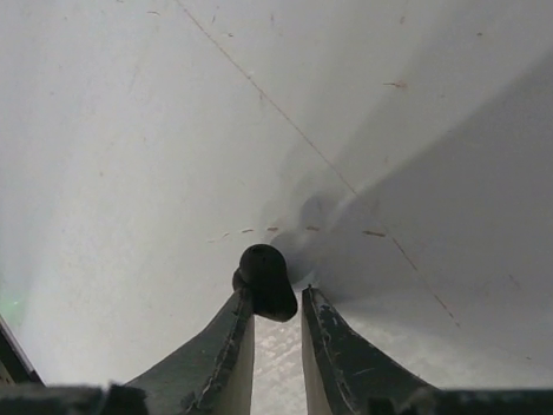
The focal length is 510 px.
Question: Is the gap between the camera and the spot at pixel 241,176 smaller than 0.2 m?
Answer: yes

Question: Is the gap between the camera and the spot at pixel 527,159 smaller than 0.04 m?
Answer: no

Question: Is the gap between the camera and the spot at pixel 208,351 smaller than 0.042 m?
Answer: no

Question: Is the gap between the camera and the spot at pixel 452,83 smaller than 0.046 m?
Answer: no

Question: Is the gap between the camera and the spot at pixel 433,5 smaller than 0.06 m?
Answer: no

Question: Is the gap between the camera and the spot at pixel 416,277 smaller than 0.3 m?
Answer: yes

